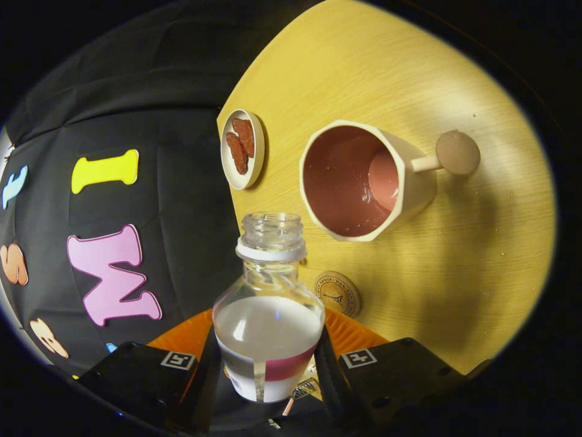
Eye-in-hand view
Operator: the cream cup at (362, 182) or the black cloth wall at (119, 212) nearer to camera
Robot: the cream cup
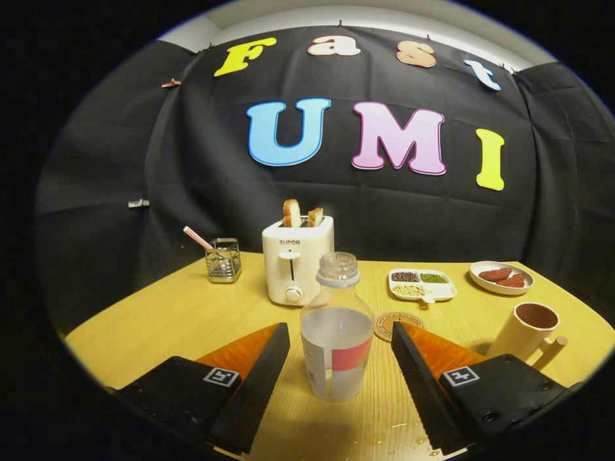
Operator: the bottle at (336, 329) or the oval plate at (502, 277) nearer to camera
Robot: the bottle
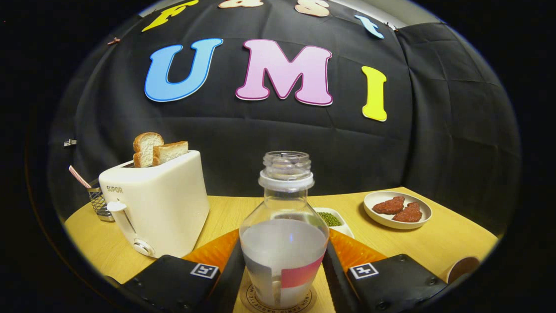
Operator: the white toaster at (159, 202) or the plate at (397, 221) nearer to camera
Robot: the white toaster
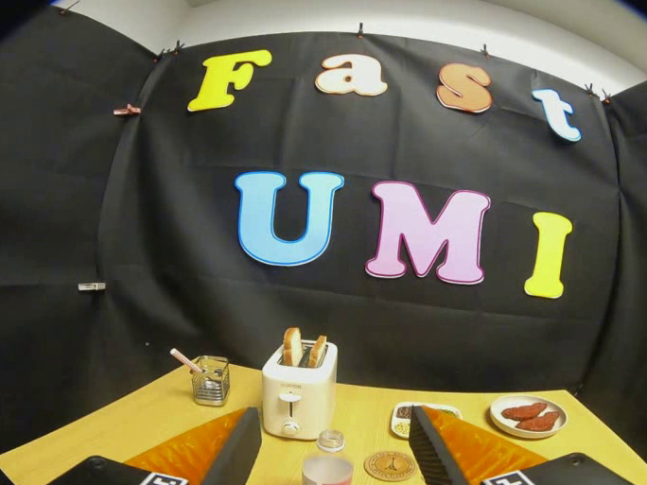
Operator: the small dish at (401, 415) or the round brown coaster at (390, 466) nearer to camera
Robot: the round brown coaster
